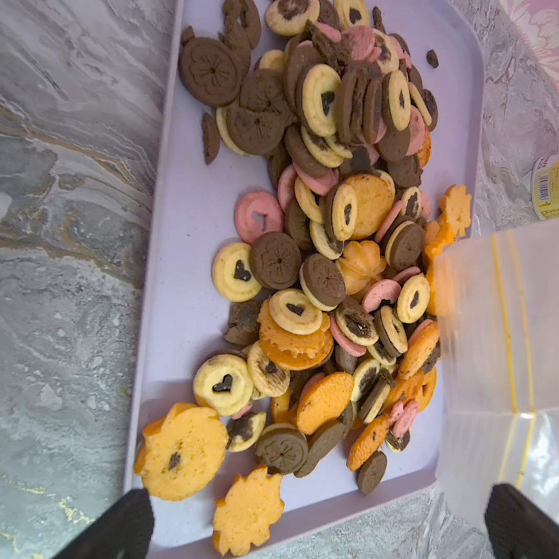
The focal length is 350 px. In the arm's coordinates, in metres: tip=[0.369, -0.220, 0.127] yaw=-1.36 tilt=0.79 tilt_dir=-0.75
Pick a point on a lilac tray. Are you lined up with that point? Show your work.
Lilac tray: at (186, 311)
Where the gripper would land if lowered straight down: (194, 407)
Error right in the picture ≈ 0.001 m
Error up in the picture ≈ 0.044 m
Picture right, in the arm's axes = (cos(yaw), sin(yaw)) = (cos(-1.36), sin(-1.36)) = (0.209, -0.978)
Picture up, in the arm's axes = (-sin(yaw), cos(yaw)) = (0.978, 0.209)
Move = error right × picture right + error up × picture up = 0.001 × (0.209, -0.978) + 0.044 × (0.978, 0.209) = (0.043, 0.008) m
New position = tip + move = (0.369, -0.220) + (0.043, 0.008) = (0.412, -0.212) m
Length of the move = √(0.043² + 0.008²) = 0.044 m
Lined up (within 0.02 m)? 0.044 ≥ 0.02, so no
